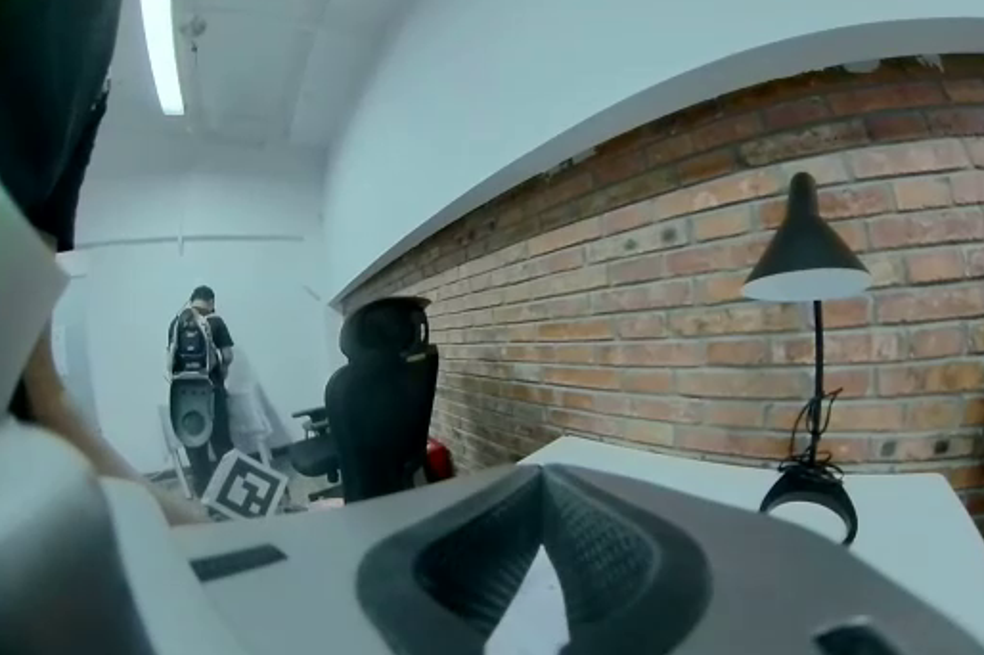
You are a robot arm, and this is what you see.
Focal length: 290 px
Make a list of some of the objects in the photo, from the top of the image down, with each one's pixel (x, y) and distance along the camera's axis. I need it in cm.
- black office chair: [370, 431], 61.3 cm
- red fire extinguisher: [439, 466], 117.6 cm

